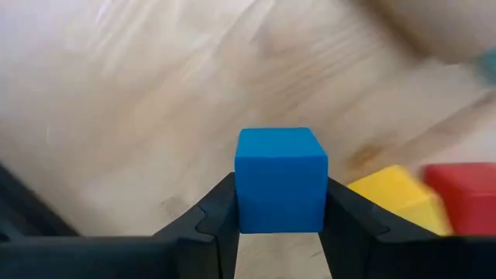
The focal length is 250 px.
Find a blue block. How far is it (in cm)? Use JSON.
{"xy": [281, 156], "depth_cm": 8.0}
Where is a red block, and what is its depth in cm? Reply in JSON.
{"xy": [462, 182], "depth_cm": 10.7}
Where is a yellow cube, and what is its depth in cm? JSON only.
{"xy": [390, 188], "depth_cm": 11.0}
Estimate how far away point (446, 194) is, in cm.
11.1
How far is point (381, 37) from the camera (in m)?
0.11
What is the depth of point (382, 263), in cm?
5.3
